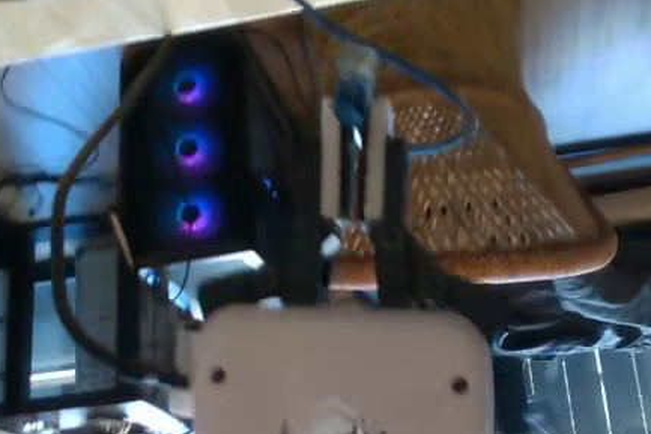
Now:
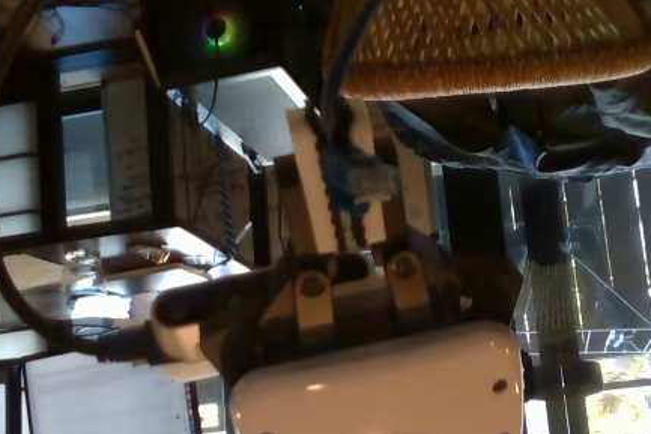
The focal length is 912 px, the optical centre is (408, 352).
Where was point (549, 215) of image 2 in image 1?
[513, 386]
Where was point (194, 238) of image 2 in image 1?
[157, 410]
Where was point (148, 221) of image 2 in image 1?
[111, 394]
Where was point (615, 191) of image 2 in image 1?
[577, 368]
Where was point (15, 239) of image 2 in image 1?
out of view
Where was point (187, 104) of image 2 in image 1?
[158, 282]
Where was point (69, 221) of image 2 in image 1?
[33, 385]
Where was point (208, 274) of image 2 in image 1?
out of view
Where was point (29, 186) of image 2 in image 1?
out of view
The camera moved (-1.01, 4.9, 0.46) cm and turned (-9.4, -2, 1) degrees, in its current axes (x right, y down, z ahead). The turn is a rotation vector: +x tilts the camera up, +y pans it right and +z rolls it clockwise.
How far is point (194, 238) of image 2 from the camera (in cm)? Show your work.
In image 1: (157, 410)
Lens distortion: small
Corrected for the turn = (157, 410) rotated by (9.4, 2, -1) degrees = (190, 264)
Parallax in y = 264 − 238 = 26 px
Pixels from centre = 264 − 352 = -88 px
Depth = (focal length × move down − pixels from centre × move ahead) / parallax = (912 × 4.9 − (-88) × 0.46) / 26 = (4468.8 − (-40.48)) / 26 = 4509.28 / 26 = 173.4 cm
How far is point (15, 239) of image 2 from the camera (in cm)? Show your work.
In image 1: out of view, so can't triangulate
Depth ≈ 169.6 cm
